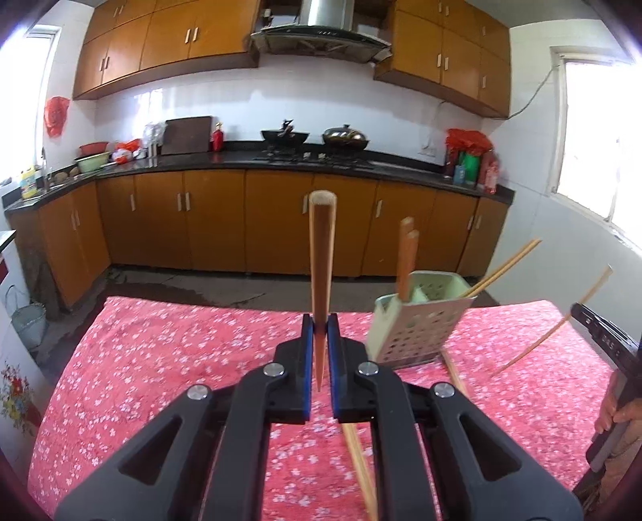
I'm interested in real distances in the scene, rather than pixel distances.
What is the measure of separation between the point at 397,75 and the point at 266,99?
96.0 cm

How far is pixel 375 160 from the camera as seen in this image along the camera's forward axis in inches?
71.46

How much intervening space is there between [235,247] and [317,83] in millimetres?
1324

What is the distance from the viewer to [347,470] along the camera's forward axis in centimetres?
20.1

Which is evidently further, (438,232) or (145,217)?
(438,232)

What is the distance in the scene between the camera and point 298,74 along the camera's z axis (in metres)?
1.433

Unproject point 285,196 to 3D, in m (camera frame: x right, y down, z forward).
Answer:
(-0.188, -0.366, 1.337)

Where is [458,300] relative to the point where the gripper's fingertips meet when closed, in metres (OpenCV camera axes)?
(0.180, 0.015, 0.151)

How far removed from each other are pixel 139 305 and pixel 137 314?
2.7 cm

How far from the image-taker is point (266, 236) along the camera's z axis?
1446mm

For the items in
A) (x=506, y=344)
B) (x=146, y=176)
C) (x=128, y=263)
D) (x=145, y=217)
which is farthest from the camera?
(x=128, y=263)

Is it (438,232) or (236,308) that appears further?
(438,232)

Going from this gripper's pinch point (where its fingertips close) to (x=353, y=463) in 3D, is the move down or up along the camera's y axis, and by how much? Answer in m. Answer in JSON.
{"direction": "down", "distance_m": 0.194}

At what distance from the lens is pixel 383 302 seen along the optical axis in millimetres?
322

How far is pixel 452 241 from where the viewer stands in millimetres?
1585

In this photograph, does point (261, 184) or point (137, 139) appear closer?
point (261, 184)

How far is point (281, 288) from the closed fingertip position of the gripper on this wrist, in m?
1.460

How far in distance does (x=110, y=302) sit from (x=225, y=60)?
1.625m

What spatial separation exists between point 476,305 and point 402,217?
0.909 m

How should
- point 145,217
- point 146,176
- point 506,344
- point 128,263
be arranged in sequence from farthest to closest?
1. point 128,263
2. point 145,217
3. point 146,176
4. point 506,344

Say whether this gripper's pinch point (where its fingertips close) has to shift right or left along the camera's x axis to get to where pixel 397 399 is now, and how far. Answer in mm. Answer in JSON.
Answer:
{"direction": "right", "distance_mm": 24}

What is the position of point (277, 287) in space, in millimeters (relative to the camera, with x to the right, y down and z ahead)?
(-268, 163, 1569)

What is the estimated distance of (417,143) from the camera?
1758 millimetres

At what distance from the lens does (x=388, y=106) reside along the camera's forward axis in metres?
1.604

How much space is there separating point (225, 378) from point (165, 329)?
14.5 centimetres

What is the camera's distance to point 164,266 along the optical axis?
1.475 metres

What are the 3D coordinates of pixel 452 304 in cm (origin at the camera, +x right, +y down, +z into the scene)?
(17.1, 5.6, 28.3)
